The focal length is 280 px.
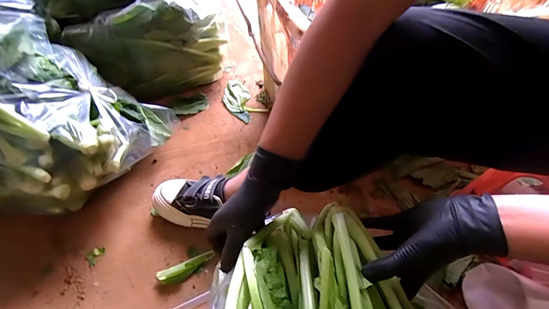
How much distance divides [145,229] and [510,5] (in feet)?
3.541

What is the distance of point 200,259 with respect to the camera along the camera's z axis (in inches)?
21.20

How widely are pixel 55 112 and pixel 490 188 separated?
79.8 cm

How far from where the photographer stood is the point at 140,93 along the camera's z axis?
0.821m

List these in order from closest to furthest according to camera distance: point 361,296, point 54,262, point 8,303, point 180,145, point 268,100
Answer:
point 361,296 < point 8,303 < point 54,262 < point 180,145 < point 268,100

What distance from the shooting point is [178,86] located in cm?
86.3

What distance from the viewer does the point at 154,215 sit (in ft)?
2.012

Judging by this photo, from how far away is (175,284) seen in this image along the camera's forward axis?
20.38 inches

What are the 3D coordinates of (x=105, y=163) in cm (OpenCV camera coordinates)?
(-31.2, 1.7, 52.5)

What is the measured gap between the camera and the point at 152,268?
540mm

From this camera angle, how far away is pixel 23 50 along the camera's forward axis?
508 millimetres

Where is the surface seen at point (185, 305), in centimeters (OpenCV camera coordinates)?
(-12.9, 21.8, 40.9)

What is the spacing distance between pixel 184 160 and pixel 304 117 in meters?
0.476

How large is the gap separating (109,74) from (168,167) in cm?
33.5

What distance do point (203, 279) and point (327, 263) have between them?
0.332 meters

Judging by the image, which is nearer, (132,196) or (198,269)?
(198,269)

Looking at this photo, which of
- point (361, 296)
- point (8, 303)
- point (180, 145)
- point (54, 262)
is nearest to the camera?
point (361, 296)

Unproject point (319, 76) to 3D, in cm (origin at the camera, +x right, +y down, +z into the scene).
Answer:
(4.8, -8.4, 30.5)

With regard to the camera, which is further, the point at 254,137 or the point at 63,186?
the point at 254,137

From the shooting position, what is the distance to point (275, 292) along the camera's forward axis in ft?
0.997

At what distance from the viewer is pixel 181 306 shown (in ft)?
1.340

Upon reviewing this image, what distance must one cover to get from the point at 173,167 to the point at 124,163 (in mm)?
129

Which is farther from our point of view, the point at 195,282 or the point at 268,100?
the point at 268,100
